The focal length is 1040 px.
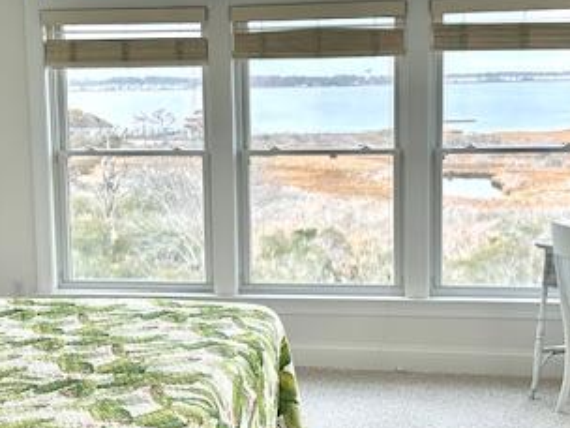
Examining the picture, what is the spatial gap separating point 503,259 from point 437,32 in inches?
48.4

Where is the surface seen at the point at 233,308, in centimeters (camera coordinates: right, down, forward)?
(-20, 37, 409)

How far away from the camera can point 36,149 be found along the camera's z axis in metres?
5.71

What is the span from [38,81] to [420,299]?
2.37 m

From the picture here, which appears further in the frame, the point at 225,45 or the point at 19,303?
the point at 225,45

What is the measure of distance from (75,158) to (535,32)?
255cm

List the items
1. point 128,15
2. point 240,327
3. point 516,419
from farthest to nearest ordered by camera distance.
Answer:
point 128,15
point 516,419
point 240,327

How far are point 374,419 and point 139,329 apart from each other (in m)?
1.41

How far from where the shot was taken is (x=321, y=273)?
568 centimetres

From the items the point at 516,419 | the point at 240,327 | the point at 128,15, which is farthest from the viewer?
the point at 128,15

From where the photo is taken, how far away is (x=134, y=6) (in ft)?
18.2

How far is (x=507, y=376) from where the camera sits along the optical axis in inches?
212

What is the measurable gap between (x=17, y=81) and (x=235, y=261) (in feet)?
5.07

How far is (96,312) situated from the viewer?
13.2ft

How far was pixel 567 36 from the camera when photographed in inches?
204

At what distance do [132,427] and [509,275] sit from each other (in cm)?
320

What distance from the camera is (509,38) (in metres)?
5.24

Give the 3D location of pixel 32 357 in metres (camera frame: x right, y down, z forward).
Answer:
(-0.83, 0.47, 3.41)

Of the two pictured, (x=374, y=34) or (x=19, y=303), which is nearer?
(x=19, y=303)

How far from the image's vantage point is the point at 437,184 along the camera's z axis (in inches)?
216

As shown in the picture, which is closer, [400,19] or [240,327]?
[240,327]

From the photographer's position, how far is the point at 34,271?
5814 mm

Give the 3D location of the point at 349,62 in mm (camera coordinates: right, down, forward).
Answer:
(339, -793, 5494)
